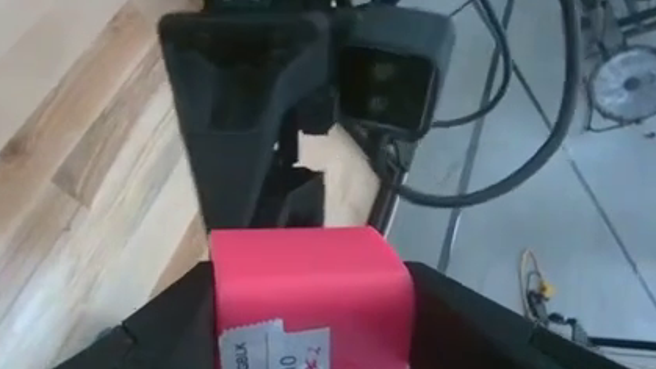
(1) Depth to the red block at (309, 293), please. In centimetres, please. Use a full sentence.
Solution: From the viewpoint of this photo, the red block at (309, 293) is 9.5 cm away.
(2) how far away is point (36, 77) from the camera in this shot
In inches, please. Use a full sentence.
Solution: Measured from the camera, point (36, 77) is 15.8 in away.
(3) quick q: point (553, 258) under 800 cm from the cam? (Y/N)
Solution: Y
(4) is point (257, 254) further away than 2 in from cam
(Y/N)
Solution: Y
